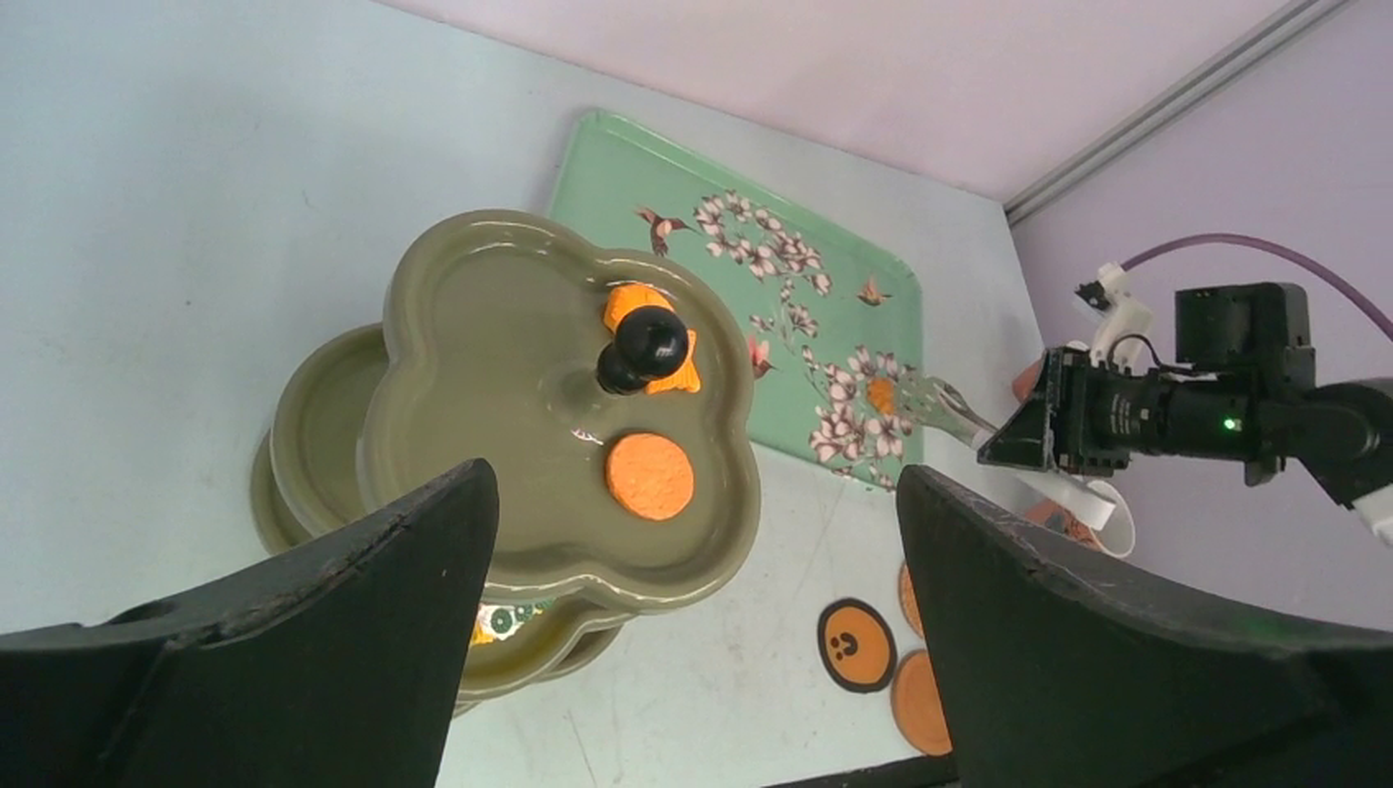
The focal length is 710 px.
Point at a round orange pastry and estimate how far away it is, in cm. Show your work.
Position in the image: (651, 476)
Opposite edges: (650, 434), (650, 519)
Size in the image = 519 - 434 = 85 px
Real size ≈ 4.0 cm
Depth = focal length · real size / size in the image = 710 · 4.0 / 85 = 33.4 cm
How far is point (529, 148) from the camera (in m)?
0.677
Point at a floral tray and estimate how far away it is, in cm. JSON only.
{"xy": [820, 291], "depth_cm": 79.4}
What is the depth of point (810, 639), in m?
0.633
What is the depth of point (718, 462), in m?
0.351
